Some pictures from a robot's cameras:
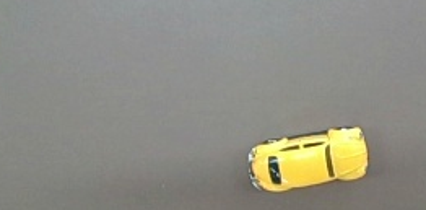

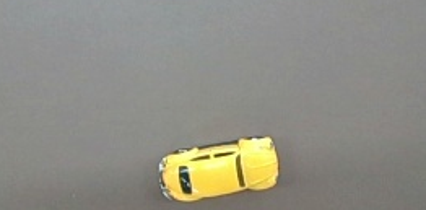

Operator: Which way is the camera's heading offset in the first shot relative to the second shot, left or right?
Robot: left
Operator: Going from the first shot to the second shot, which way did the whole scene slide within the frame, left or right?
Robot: left
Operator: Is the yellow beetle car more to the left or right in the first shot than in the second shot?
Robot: right
